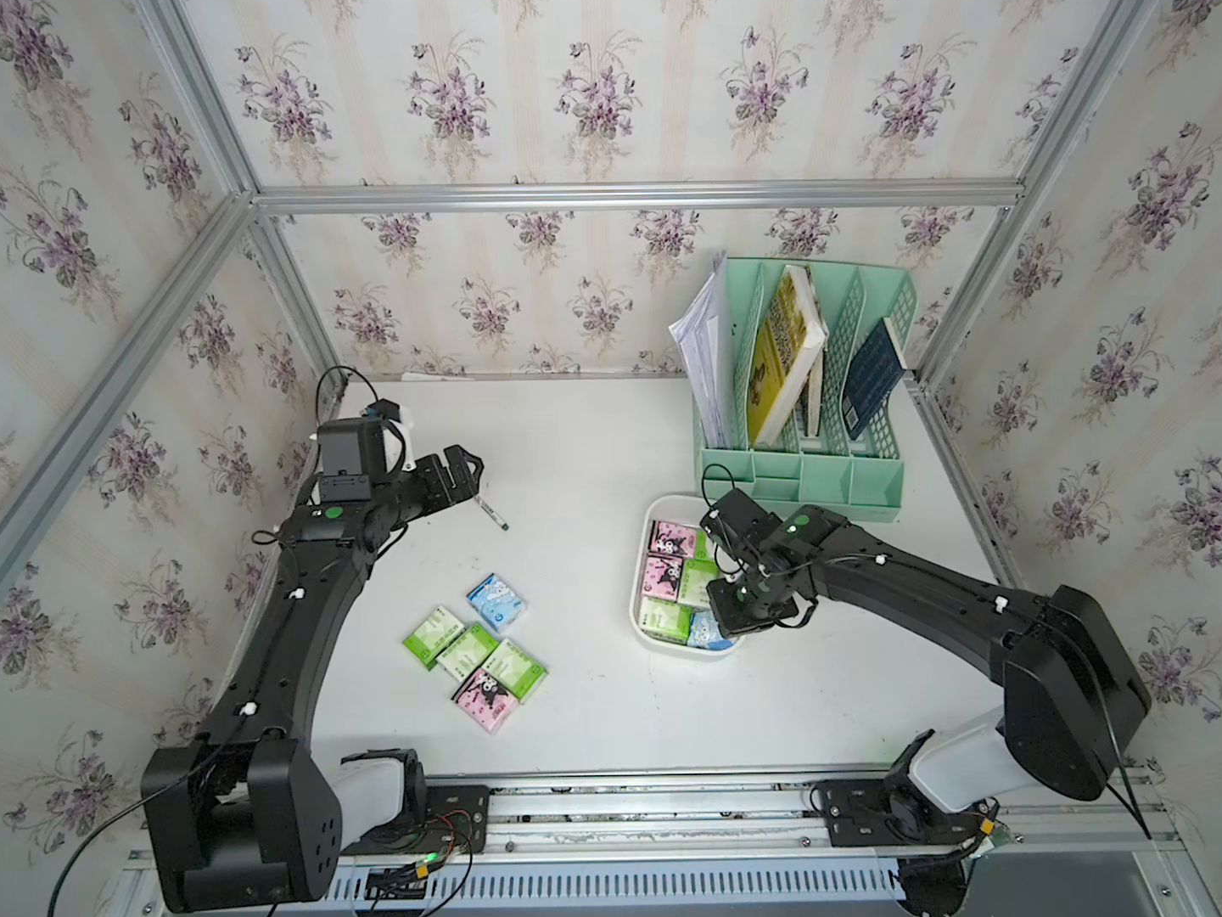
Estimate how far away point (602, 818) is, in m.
0.77
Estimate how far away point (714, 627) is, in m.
0.76
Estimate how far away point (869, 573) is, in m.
0.55
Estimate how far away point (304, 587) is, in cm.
50.3
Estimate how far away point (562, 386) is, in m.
1.26
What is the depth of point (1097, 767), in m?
0.43
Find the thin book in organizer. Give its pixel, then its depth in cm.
(815, 395), 105.3 cm
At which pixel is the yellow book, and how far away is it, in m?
(774, 392), 1.004 m
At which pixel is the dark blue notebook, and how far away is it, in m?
(866, 387), 1.087 m
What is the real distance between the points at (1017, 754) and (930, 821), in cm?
24.9
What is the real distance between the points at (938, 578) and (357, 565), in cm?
49.6
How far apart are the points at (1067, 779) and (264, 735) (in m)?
0.56
